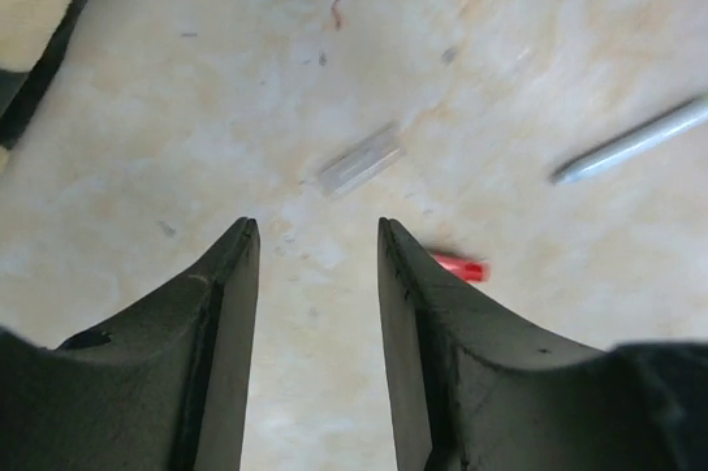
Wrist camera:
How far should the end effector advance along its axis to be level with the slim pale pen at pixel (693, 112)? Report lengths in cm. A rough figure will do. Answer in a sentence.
To be level with the slim pale pen at pixel (693, 112), the gripper must still advance 10cm.

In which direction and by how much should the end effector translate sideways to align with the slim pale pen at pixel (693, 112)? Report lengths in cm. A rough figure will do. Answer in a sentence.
Lining my fingers up with the slim pale pen at pixel (693, 112) takes a sideways move of 17cm right.

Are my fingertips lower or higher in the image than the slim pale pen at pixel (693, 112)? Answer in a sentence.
In the image, the fingertips appear lower than the slim pale pen at pixel (693, 112).

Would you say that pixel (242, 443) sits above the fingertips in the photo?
No.

